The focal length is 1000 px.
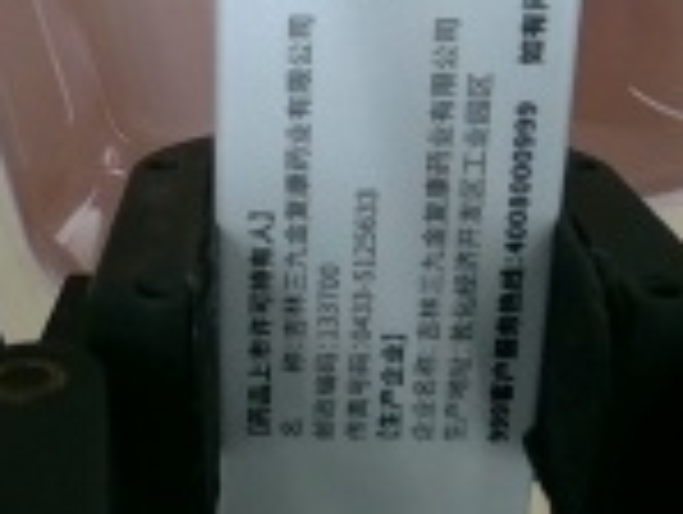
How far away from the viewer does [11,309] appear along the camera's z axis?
0.34 metres

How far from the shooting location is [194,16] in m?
0.31

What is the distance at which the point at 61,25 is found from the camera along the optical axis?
30.1 centimetres

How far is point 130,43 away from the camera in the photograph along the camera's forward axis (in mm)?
307

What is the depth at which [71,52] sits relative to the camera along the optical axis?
302 millimetres

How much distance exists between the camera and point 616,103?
240 millimetres

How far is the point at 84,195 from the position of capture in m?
0.25

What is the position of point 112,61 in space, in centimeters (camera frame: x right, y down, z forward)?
(-7.3, -6.2, 30.9)

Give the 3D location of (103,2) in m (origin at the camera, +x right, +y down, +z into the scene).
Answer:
(-0.075, -0.080, 0.302)

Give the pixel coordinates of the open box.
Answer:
(61, 39)

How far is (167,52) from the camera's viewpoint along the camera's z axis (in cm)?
30.9
